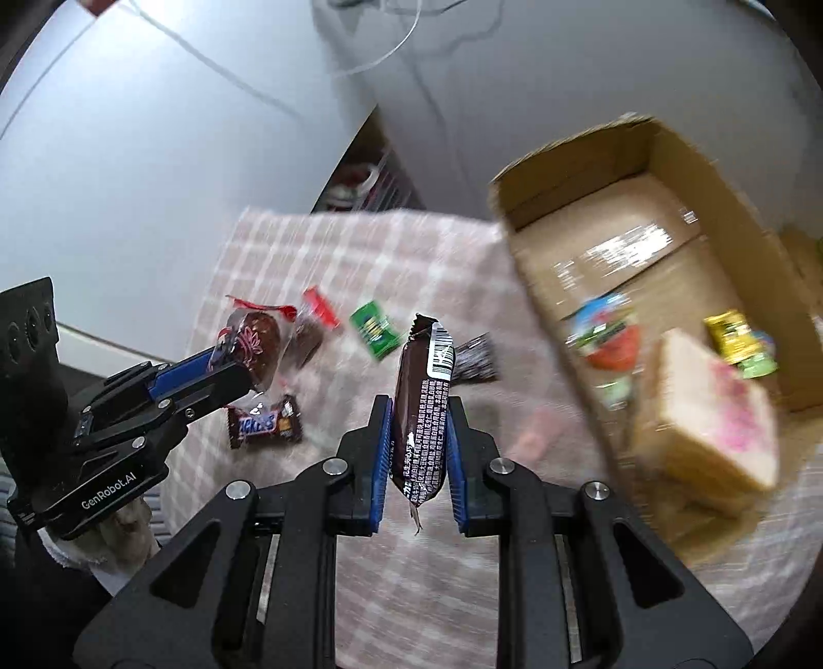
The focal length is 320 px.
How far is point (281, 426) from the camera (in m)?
0.235
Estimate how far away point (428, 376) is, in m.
0.110
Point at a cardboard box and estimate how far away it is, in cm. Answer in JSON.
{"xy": [621, 205], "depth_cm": 19.3}
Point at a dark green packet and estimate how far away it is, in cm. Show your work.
Pixel: (370, 319)
Edge pixels: (362, 339), (387, 321)
Apparent size = √((387 − 362)² + (339 − 321)²) = 31 px
Real size ≈ 2.4 cm
Distance from the camera = focal length × real size ÷ apparent size = 320 × 2.4 ÷ 31 = 24.8 cm
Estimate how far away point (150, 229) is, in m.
0.267
